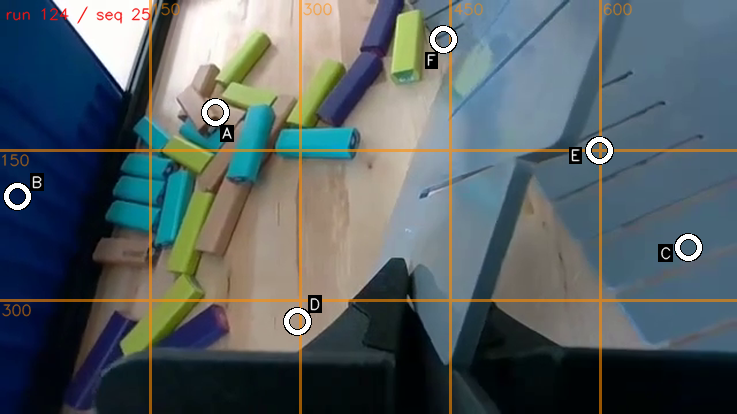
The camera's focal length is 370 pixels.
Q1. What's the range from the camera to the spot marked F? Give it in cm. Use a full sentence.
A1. The spot marked F sits 34.0 cm from the camera.

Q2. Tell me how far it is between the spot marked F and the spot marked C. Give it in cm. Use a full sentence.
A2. The vector from the spot marked F to the spot marked C has a length of 24.8 cm.

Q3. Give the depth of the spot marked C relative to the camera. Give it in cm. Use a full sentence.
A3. The spot marked C lies at roughly 20.5 cm from the camera.

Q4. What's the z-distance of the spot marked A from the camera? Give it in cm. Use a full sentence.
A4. From the lens, the spot marked A is about 37.9 cm away.

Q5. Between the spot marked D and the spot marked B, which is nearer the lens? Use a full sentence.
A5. Out of the spot marked B and the spot marked D, closest to the camera is the spot marked D.

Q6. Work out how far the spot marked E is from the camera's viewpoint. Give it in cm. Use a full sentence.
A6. Along the camera's viewing axis, the spot marked E is 24.6 cm out.

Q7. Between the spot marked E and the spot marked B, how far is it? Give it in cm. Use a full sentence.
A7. Going straight from the spot marked B to the spot marked E covers 45.3 cm.

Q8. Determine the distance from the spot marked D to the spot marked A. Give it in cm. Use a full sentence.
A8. The distance of the spot marked D from the spot marked A is about 23.7 cm.

